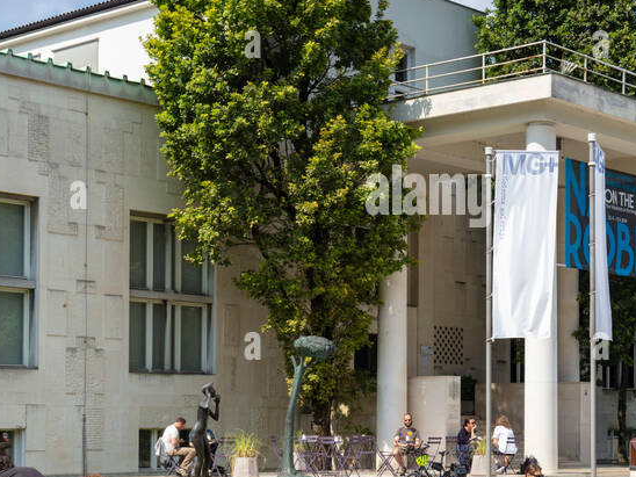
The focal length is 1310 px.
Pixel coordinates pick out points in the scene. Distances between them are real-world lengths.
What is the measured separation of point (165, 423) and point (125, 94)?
7.15 m

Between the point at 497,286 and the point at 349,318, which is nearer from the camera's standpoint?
the point at 497,286

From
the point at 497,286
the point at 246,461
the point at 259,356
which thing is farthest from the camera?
the point at 259,356

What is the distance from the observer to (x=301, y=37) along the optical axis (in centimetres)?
2803

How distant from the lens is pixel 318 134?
28.6 m

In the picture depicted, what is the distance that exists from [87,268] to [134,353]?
91.5 inches

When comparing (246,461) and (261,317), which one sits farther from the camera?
(261,317)

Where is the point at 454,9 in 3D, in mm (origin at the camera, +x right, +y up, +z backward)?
(4025, 6750, -38487)

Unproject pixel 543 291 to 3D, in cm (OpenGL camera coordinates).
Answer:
(352, -83, -2019)

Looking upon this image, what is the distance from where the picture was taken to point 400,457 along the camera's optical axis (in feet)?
84.7

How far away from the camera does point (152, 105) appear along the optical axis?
95.3ft

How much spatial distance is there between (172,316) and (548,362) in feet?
27.9

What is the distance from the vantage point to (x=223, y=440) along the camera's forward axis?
96.6ft

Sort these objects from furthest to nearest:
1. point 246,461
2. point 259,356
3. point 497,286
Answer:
point 259,356
point 246,461
point 497,286

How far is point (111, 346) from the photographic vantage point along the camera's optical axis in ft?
91.7

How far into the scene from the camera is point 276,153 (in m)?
28.3

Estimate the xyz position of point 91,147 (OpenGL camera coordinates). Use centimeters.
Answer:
(-471, 189, -2784)

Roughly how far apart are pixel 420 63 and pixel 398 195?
933cm

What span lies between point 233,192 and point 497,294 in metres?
8.76

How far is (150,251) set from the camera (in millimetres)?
29383

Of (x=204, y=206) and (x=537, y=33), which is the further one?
(x=537, y=33)

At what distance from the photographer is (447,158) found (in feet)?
110

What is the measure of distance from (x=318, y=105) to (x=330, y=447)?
23.8 ft
